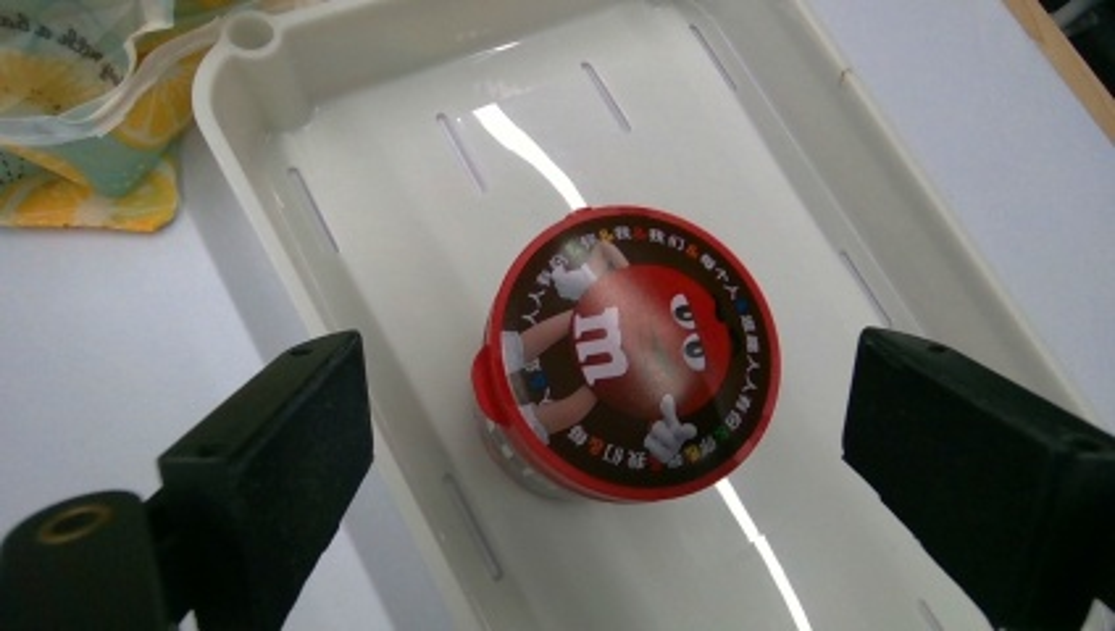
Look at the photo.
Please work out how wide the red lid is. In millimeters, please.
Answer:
around 63mm
